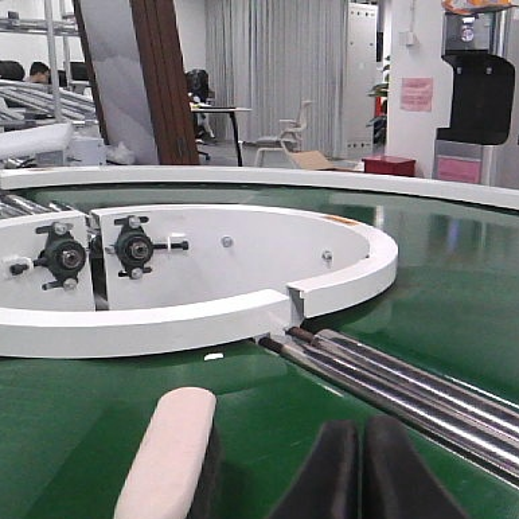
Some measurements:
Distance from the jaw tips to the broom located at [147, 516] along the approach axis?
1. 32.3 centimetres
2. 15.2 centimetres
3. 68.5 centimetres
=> 2
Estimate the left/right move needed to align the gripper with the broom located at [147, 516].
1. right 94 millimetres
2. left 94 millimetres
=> 2
